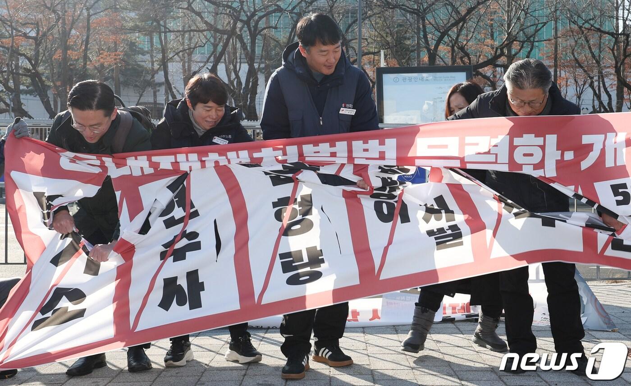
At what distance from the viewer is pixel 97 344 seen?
11.5 ft

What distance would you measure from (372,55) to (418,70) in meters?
20.7

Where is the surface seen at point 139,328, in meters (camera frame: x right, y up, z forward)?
(-0.98, -0.76, 3.52)

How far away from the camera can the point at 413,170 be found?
3971 mm

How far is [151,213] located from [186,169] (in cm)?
34

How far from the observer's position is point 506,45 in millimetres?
24281

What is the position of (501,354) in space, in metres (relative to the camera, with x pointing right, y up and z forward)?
(1.25, -1.08, 4.22)

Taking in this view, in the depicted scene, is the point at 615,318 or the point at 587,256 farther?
the point at 615,318

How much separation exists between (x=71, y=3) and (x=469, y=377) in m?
26.2

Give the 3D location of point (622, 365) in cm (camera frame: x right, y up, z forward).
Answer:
(177, -100, 364)

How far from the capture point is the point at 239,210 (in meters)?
3.76

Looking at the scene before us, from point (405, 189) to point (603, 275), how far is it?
4314 millimetres

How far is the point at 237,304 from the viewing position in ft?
11.7

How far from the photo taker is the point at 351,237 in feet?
12.2

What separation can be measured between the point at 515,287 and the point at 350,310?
1.57m

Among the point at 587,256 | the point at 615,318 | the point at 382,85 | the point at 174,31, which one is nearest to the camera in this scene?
the point at 587,256

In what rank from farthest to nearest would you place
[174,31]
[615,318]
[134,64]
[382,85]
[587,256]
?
[134,64] > [174,31] > [382,85] > [615,318] > [587,256]

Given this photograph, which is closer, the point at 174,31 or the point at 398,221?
the point at 398,221

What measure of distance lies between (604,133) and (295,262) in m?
1.92

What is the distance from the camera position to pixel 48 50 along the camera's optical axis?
2745 centimetres

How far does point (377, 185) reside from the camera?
3.84m

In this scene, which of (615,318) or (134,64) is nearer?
(615,318)

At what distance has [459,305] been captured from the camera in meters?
5.12
